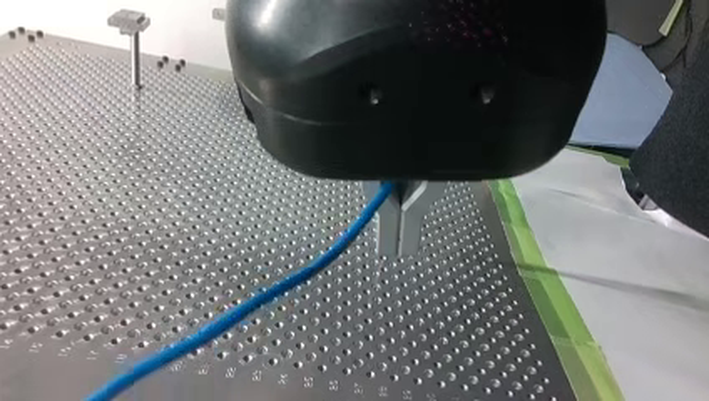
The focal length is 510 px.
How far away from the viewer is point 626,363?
19.60 inches

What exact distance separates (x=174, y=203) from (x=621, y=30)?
123.5 centimetres

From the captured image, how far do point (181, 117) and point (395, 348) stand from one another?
1.563ft

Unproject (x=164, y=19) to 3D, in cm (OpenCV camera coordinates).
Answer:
(-50.1, -50.6, 130.7)

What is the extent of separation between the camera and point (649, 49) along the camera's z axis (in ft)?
4.21

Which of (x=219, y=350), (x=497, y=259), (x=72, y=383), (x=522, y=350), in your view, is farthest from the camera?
(x=497, y=259)

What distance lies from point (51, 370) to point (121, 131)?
0.38 m

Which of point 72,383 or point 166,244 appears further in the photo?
point 166,244

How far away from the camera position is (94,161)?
0.59 metres

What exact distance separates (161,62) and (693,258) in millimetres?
900

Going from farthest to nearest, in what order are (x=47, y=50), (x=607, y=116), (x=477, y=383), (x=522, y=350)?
(x=607, y=116), (x=47, y=50), (x=522, y=350), (x=477, y=383)

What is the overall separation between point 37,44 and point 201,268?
0.62m

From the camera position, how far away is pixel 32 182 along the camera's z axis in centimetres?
53.0

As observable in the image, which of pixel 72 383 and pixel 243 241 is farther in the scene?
pixel 243 241

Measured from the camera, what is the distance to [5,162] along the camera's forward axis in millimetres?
547

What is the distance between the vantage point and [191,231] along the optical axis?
520mm

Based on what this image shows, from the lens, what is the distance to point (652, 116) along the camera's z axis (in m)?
1.10

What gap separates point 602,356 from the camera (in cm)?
49.8

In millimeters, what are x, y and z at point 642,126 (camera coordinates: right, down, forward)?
(594, -190, 1072)

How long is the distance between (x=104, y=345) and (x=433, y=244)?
0.36 metres

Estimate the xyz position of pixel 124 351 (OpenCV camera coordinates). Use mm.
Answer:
(-177, 102, 383)

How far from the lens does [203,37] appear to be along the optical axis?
1334mm

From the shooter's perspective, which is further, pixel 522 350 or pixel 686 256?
pixel 686 256
